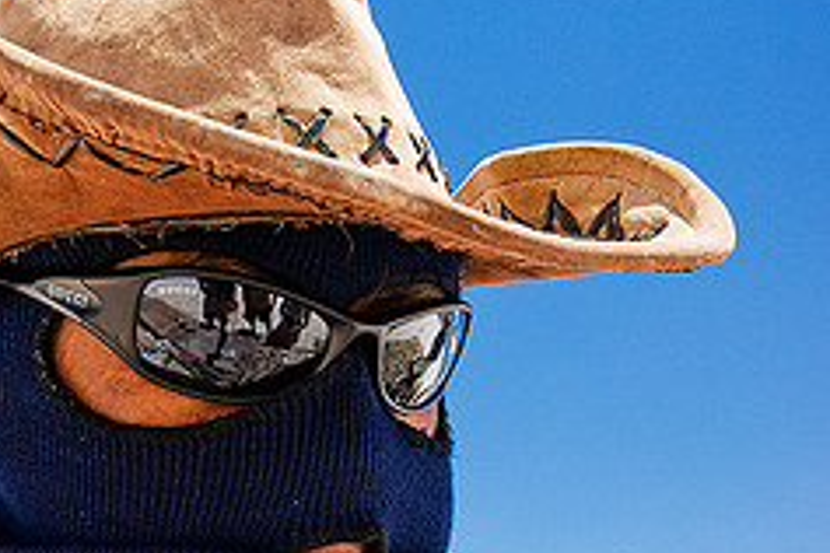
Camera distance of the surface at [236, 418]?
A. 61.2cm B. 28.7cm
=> A
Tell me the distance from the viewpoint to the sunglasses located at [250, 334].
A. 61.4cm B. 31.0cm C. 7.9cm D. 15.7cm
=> A
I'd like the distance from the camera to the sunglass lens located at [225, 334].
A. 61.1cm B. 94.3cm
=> A
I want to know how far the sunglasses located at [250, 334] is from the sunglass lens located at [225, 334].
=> 0.8cm.
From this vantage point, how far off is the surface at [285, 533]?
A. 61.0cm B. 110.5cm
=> A
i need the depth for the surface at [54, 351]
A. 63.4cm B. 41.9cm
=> A
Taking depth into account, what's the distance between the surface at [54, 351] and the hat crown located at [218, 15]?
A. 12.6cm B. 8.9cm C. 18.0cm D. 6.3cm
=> A
